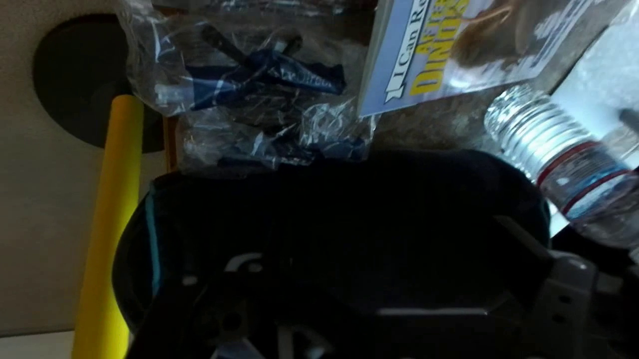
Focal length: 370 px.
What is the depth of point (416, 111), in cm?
35.9
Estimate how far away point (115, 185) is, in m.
0.610
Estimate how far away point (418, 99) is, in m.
0.302
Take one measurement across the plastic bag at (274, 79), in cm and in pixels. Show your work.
True span ≈ 14.4 cm
Opposite edges: (133, 87), (361, 75)
Span in pixels = sqrt((361 - 133)^2 + (87 - 75)^2) = 228 px
